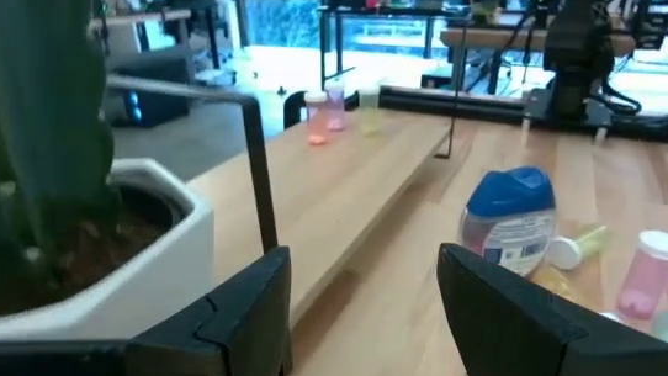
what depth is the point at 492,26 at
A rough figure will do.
78 inches
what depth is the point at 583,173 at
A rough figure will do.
20 inches
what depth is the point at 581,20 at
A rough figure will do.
23 inches
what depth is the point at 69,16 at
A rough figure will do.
5 inches
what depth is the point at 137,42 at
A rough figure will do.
134 inches
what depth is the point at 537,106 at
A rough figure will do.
27 inches
